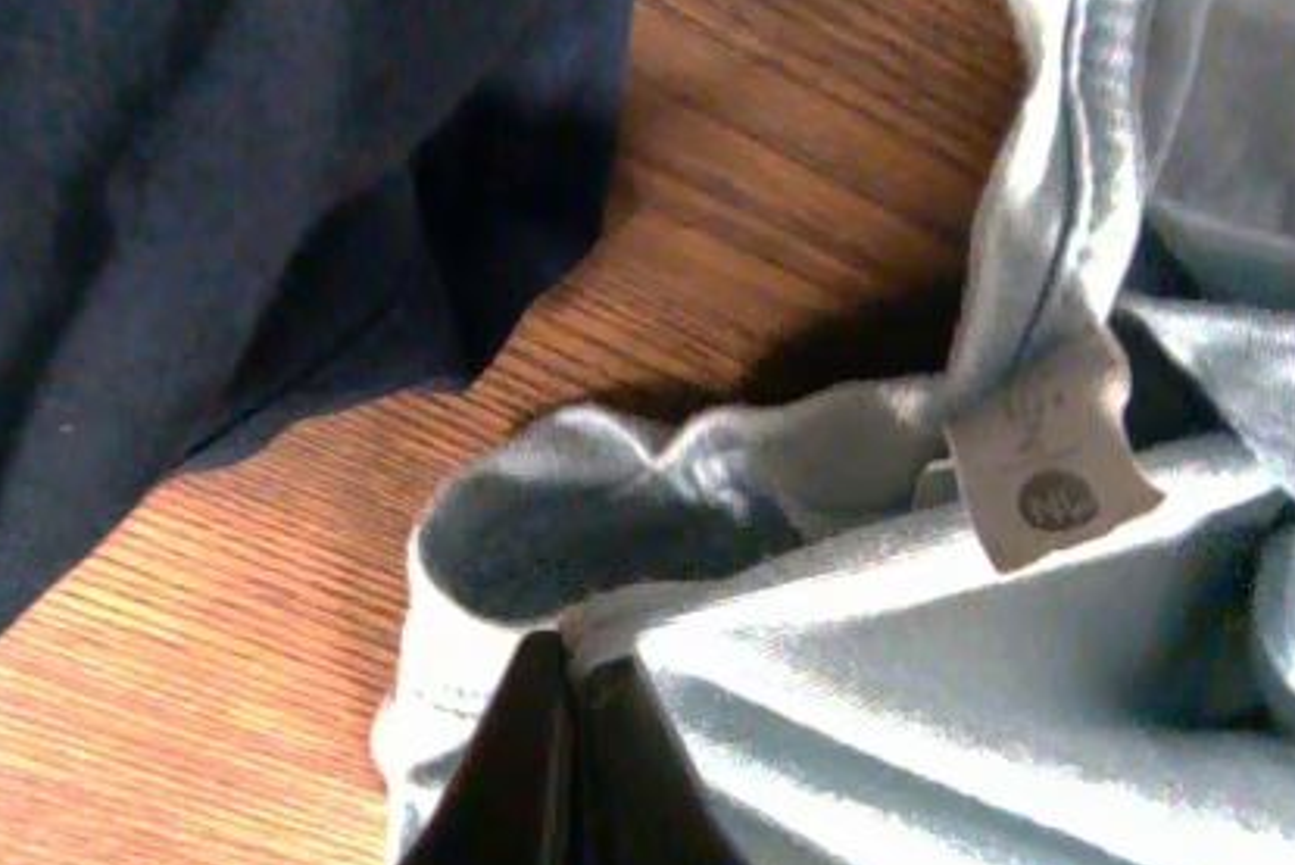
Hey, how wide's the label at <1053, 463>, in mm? 20 mm
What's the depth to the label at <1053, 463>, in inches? 4.5 in
